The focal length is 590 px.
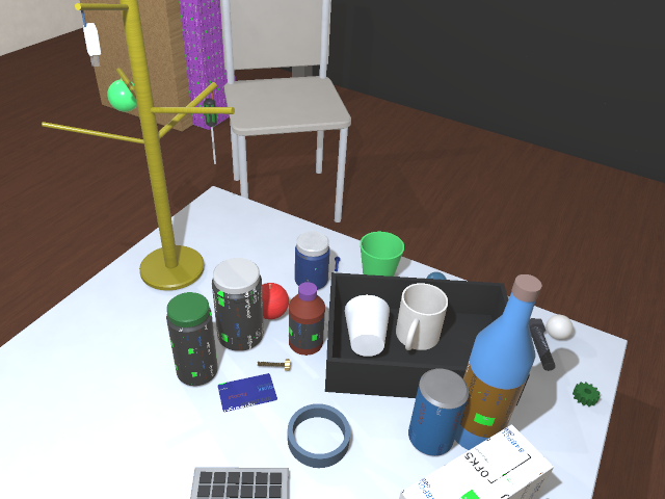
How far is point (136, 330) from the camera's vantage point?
100.6 centimetres

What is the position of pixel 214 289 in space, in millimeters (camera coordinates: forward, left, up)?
(911, 185, -63)

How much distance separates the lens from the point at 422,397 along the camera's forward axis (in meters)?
0.80

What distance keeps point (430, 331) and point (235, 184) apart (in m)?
1.79

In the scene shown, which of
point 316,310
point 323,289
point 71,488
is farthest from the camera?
point 323,289

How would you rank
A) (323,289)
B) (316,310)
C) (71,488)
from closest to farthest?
(71,488)
(316,310)
(323,289)

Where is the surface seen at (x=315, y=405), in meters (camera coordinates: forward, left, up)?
(0.880, 0.026, -0.234)

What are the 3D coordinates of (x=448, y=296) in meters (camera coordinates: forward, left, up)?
(1.053, -0.205, -0.084)

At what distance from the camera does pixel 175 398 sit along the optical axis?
903 millimetres

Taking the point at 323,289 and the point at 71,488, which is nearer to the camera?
the point at 71,488

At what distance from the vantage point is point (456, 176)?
9.036 feet

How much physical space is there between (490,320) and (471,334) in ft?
0.18

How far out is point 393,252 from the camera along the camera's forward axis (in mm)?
1136

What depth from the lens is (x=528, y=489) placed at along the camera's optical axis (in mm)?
765

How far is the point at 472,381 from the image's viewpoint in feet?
2.60

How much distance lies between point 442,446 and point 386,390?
125 millimetres

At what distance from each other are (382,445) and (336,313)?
269 millimetres

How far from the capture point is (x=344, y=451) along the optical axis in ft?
2.74

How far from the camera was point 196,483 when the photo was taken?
78.4 centimetres

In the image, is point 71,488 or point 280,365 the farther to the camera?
point 280,365

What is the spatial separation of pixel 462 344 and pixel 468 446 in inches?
7.94

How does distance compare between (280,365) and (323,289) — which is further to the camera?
(323,289)

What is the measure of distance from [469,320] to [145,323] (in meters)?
0.57
